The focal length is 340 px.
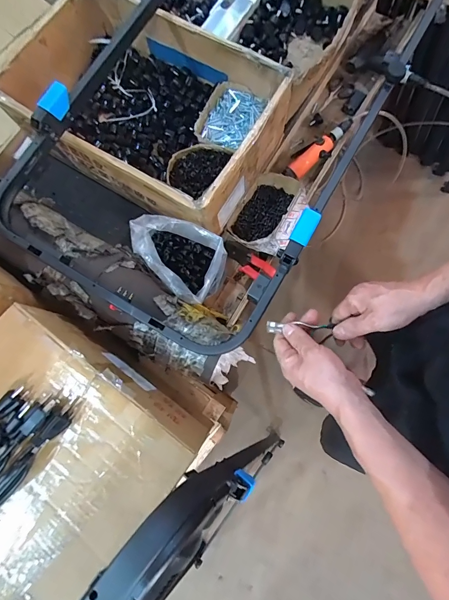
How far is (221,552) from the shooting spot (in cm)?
125.5

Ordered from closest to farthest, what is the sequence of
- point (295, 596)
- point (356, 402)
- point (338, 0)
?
point (356, 402) → point (338, 0) → point (295, 596)

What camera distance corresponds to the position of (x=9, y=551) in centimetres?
44.2

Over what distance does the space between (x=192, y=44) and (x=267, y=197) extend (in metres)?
0.366

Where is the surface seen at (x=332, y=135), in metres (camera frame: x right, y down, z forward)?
(0.260, -0.394, 0.798)

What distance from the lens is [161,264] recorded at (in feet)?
1.997

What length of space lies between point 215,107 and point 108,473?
0.748 metres

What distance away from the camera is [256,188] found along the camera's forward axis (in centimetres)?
77.7

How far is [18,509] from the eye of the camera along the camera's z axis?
1.476 feet

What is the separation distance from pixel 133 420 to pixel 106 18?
93.6cm

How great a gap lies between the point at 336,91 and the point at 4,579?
1.143 m

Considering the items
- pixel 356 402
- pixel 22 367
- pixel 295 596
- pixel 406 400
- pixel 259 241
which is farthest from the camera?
pixel 295 596

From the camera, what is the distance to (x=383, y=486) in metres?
0.378

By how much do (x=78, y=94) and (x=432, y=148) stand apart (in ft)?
4.434

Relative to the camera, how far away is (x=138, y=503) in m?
0.436

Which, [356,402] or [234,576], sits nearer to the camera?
[356,402]

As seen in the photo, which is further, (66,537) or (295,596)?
(295,596)

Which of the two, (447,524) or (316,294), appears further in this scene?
(316,294)

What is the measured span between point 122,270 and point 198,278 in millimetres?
177

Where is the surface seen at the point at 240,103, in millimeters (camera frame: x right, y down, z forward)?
(37, -442, 753)

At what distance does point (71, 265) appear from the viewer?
0.570 m

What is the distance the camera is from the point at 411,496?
0.362 meters

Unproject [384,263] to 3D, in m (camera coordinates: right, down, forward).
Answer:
(0.676, -0.155, 1.424)
